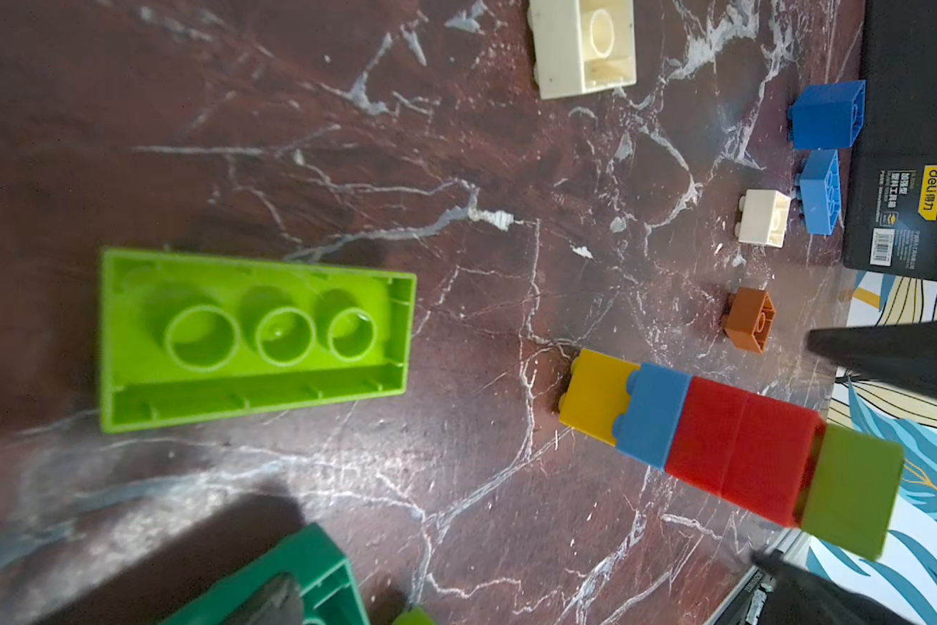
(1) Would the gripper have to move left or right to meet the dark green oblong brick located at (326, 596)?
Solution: left
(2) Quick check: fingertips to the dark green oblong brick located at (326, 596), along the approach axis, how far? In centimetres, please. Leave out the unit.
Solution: 1.5
